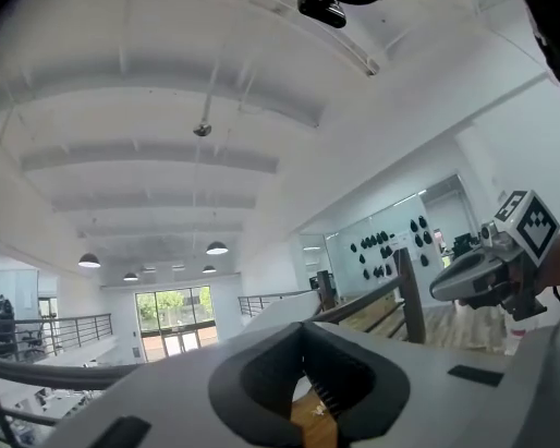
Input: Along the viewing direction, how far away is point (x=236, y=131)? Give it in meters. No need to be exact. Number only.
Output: 2.74
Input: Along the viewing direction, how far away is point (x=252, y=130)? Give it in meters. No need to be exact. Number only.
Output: 2.77
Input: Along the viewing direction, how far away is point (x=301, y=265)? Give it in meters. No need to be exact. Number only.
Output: 3.73
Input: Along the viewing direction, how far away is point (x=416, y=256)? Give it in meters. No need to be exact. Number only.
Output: 2.70
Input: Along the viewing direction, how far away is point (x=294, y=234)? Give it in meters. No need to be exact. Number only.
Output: 3.81
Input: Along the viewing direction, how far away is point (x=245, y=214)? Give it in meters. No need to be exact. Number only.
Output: 5.43
